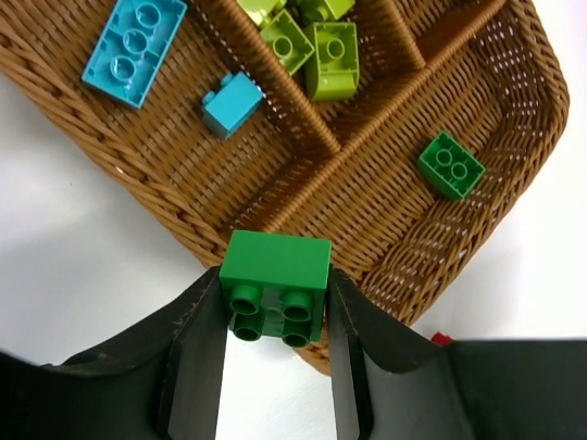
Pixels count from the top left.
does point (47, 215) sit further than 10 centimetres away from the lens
Yes
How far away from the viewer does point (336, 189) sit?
32.1 centimetres
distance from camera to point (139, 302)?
28.0 centimetres
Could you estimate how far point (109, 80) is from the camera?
23.0 centimetres
